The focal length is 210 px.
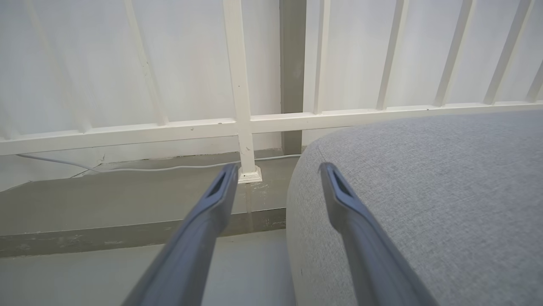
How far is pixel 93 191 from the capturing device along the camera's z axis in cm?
59.6

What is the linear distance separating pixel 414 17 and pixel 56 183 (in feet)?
4.39

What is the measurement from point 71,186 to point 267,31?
797mm

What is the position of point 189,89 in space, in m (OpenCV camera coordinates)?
(-0.287, -0.220, 0.729)

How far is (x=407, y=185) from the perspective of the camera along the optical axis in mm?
163

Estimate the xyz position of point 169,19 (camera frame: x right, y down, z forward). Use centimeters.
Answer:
(-31.0, -40.8, 62.3)

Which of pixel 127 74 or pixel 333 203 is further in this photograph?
pixel 127 74

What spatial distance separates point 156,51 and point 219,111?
275 mm

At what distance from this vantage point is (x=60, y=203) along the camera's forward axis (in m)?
0.55

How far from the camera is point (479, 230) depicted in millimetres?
118

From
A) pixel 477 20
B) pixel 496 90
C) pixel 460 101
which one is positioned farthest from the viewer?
pixel 460 101

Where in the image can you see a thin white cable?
(171, 168)

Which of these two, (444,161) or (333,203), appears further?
(444,161)

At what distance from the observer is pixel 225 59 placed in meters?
0.70

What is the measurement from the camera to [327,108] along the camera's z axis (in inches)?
32.33

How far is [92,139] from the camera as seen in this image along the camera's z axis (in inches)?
19.86

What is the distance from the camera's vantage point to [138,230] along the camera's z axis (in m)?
0.49

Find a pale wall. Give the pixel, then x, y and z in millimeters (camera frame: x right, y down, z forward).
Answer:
[76, 64], at (-630, -285, 642)

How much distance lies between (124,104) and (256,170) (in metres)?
0.53
